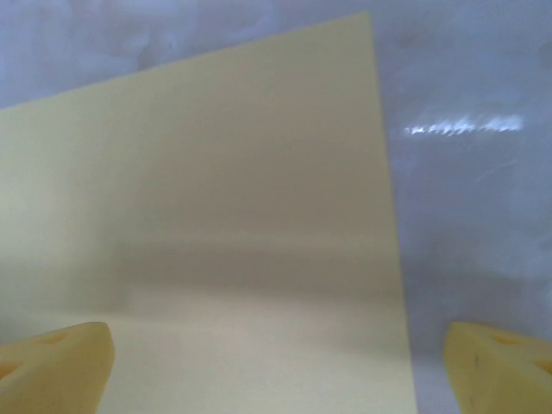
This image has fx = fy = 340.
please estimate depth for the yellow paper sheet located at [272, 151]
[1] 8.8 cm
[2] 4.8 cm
[1] 8.8 cm
